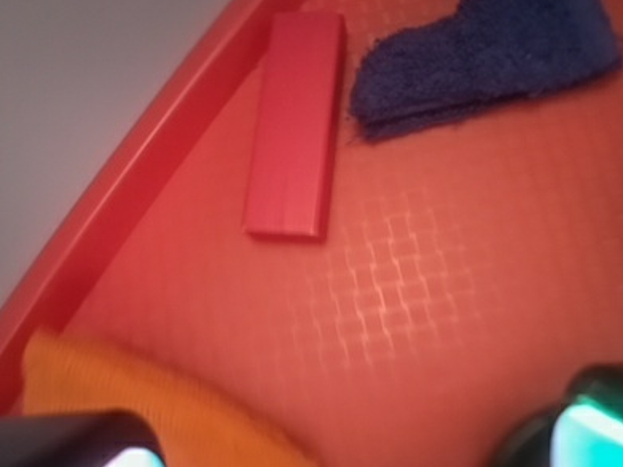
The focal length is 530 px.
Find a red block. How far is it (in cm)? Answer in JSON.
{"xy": [293, 145], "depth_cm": 19.4}
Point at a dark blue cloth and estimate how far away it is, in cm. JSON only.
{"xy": [528, 34], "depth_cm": 19.6}
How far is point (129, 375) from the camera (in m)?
0.177
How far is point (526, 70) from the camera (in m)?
0.193
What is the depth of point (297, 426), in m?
0.187
